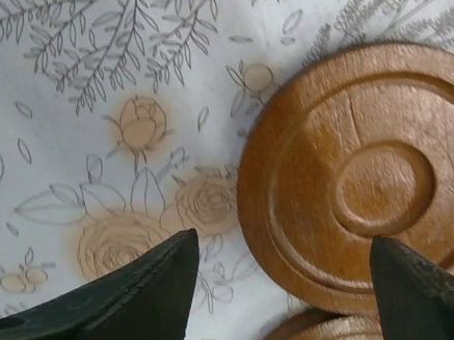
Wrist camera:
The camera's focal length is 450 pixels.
### The gripper must shift which way to line up with the coaster at (381, 175), left or right?
right

### Estimate how much forward motion is left before the fingertips draw level with the coaster at (381, 175).
3.1 centimetres

